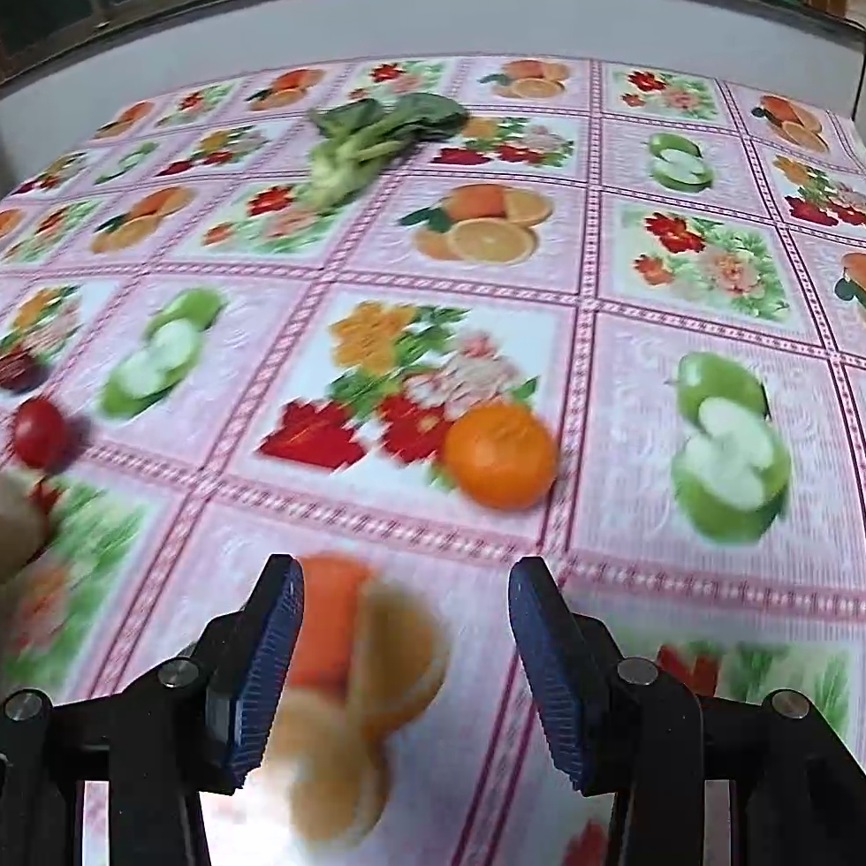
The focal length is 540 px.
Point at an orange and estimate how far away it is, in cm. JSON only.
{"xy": [498, 452], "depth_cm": 15.4}
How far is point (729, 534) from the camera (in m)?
0.15
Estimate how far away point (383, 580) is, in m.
0.16
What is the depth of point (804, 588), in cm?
13.4
